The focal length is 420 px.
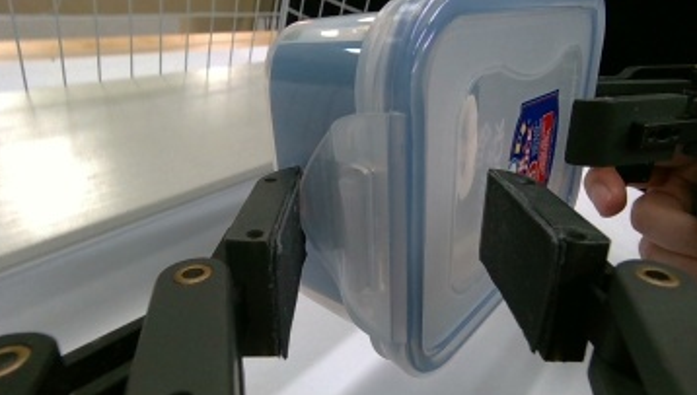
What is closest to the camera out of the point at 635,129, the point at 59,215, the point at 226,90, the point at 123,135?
the point at 635,129

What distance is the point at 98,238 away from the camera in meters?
0.227

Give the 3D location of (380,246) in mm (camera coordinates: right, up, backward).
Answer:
(8, -11, -99)

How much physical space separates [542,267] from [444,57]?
0.048m

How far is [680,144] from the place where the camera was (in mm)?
148

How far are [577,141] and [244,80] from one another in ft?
1.080

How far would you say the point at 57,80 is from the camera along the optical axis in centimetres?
34.7

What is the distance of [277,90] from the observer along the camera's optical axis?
0.117m

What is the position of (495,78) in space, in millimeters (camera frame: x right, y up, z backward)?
(39, 32, -112)

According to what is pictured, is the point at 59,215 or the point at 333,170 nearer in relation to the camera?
the point at 333,170

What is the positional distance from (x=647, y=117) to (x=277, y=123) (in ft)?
0.414

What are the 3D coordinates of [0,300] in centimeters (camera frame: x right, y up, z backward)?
(-15.6, -4.6, -19.0)

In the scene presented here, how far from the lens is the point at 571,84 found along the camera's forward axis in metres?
0.163

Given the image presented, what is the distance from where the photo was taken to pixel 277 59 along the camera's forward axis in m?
0.115

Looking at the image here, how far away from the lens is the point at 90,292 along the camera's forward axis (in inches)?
8.01

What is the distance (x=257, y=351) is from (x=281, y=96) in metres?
0.068

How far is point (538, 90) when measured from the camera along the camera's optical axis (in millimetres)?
140

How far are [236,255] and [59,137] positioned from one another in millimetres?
262

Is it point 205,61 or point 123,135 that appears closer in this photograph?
point 123,135

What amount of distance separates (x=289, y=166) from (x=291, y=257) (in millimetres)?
40

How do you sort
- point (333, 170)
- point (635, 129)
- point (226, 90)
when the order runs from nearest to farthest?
point (333, 170) < point (635, 129) < point (226, 90)

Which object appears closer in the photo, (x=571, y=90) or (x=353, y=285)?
(x=353, y=285)

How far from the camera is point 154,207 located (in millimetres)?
246
